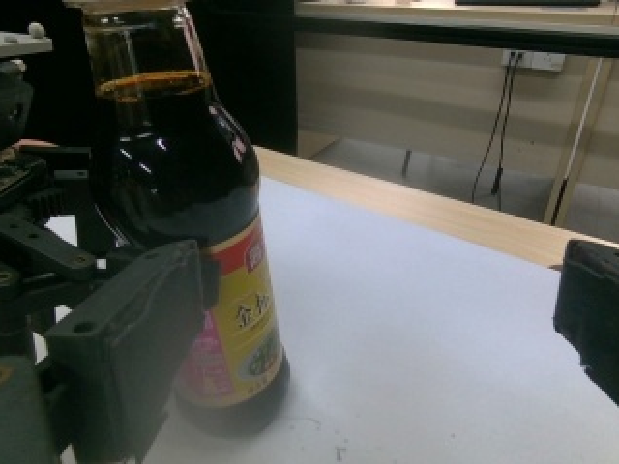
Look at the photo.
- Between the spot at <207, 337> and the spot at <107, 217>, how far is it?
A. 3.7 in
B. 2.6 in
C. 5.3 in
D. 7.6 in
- B.
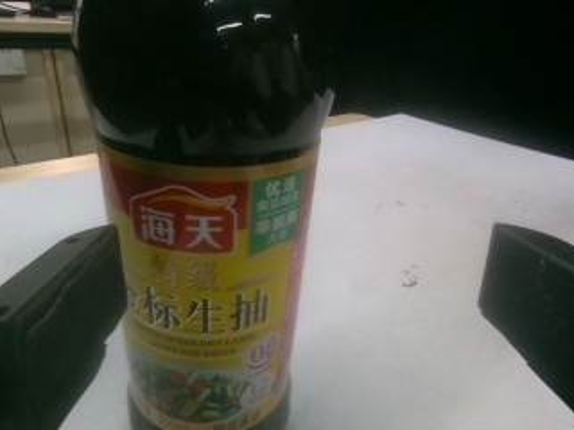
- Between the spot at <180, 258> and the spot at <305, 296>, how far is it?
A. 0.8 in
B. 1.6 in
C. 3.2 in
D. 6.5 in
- D.
